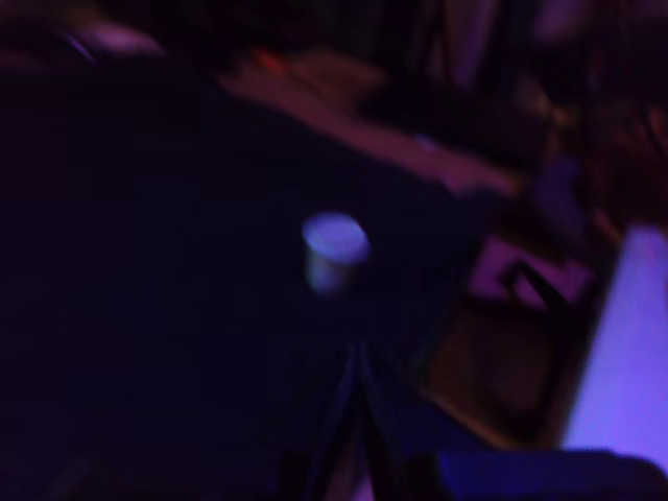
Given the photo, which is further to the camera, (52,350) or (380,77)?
(380,77)

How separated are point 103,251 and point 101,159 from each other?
109 millimetres

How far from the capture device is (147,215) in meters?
0.31

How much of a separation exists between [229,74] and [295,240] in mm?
318

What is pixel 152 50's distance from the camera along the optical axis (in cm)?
51.6

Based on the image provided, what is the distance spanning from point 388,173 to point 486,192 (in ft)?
0.28

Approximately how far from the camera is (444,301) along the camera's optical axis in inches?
11.61

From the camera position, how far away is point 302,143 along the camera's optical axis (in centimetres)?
42.9

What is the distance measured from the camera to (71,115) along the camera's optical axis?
0.40 meters

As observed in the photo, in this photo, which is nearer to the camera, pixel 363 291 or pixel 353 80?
pixel 363 291

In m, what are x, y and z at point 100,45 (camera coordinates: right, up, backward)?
(-0.266, 0.236, -0.534)

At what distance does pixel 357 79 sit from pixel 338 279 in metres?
0.41

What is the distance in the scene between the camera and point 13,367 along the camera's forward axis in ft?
0.70

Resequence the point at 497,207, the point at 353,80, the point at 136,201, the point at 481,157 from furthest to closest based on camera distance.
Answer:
1. the point at 353,80
2. the point at 481,157
3. the point at 497,207
4. the point at 136,201

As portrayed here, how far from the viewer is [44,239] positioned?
0.28 metres

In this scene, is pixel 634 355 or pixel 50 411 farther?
pixel 634 355

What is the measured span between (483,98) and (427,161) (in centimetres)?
17.9

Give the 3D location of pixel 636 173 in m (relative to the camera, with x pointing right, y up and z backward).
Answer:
(0.570, 0.154, -0.902)

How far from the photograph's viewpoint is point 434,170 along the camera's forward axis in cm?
45.2

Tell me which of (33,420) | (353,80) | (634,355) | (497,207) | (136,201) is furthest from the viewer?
(353,80)

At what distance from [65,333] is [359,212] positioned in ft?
0.69

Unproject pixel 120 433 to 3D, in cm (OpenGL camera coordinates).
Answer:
(-9.1, -7.5, -19.9)

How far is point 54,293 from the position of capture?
0.25 m
